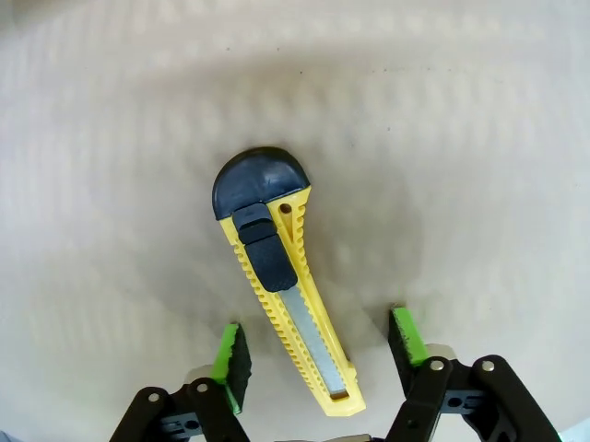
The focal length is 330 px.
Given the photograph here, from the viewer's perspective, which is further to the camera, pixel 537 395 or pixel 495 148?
pixel 537 395

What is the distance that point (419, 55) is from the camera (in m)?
0.107

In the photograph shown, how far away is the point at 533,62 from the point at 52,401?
374 millimetres

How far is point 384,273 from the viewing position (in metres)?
0.139

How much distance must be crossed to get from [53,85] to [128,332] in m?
0.129

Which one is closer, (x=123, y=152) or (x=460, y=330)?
(x=123, y=152)

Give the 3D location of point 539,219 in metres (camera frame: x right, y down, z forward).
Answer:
(0.117, -0.002, 0.128)

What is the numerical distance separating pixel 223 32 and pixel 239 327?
121 mm

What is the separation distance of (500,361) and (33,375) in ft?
0.951

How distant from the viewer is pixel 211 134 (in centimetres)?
12.0

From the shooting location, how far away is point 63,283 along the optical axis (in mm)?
146

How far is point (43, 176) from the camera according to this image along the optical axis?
12.7 centimetres

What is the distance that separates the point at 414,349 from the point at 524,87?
4.53 inches

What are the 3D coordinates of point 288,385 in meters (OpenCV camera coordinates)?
(-0.003, 0.086, 0.163)

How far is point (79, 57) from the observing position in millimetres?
108

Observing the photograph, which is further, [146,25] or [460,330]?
[460,330]

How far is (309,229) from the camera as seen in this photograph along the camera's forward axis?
13.2 cm

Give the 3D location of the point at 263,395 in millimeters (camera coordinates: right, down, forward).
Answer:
(-17, 95, 167)

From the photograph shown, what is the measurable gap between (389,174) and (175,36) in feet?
0.322

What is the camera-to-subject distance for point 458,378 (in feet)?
0.291

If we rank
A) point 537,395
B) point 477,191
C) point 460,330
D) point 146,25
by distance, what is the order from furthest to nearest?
1. point 537,395
2. point 460,330
3. point 477,191
4. point 146,25

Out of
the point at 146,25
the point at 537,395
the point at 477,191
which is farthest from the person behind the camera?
the point at 537,395

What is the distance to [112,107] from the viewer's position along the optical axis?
116 millimetres
